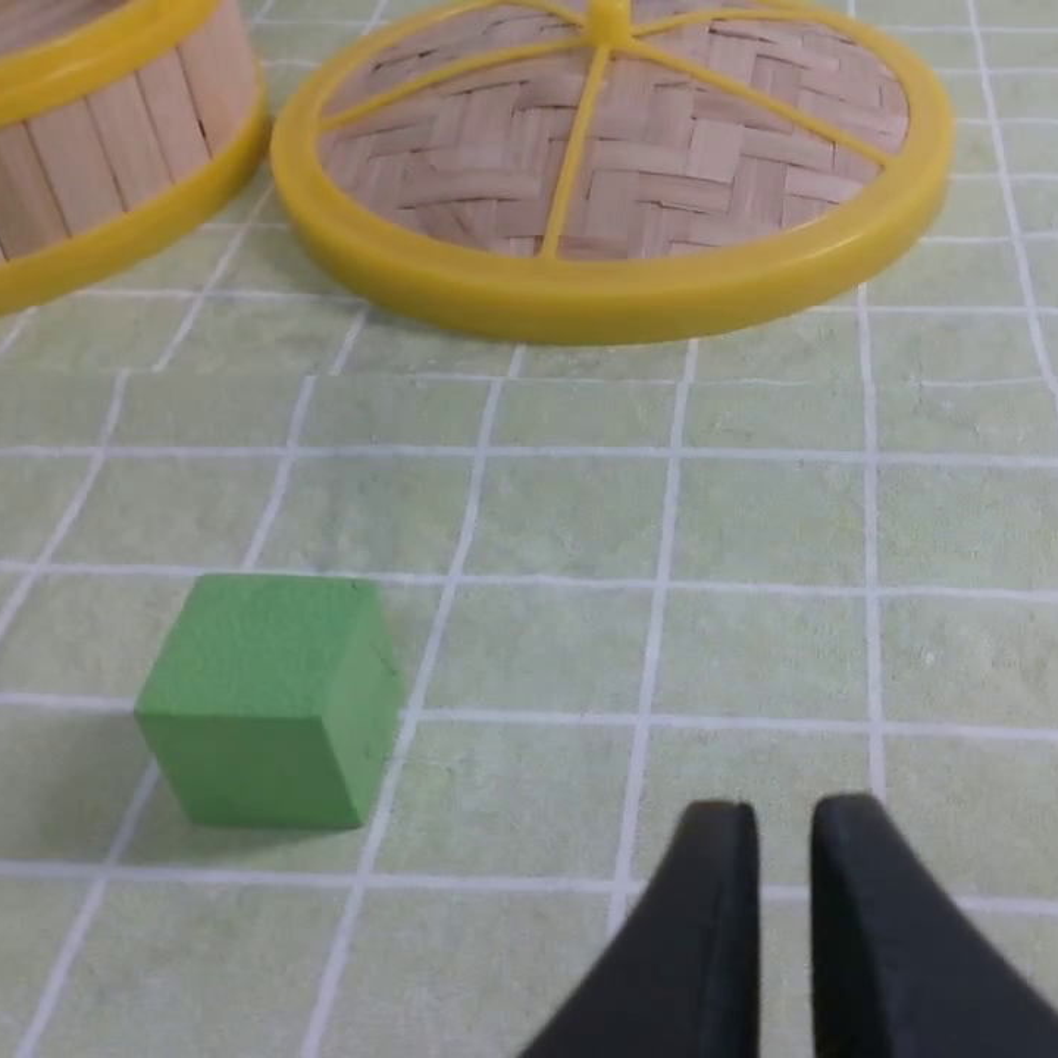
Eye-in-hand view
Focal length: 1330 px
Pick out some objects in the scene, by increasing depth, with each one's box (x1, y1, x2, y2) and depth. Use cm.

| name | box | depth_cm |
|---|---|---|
| green block | [135, 575, 404, 830] | 23.7 |
| round woven basket | [273, 0, 952, 344] | 39.7 |

